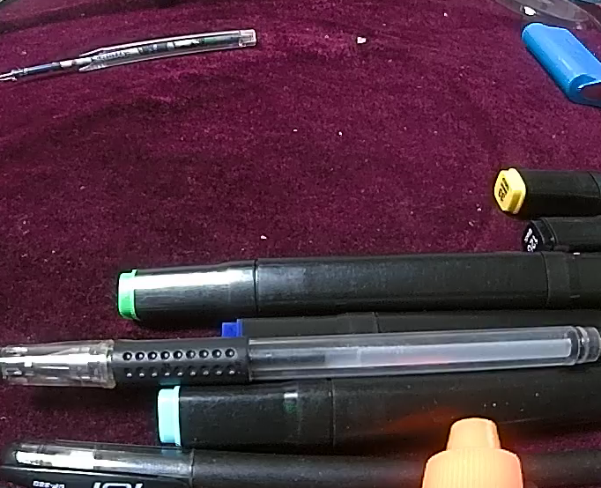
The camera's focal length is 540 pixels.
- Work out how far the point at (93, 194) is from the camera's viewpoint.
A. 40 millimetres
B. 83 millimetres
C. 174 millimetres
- C.
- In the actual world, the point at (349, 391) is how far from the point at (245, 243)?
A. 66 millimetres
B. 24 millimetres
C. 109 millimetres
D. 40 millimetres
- A.
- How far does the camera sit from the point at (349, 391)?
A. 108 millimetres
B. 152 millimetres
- A.
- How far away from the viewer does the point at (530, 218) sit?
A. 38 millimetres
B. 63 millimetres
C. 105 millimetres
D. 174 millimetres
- D.
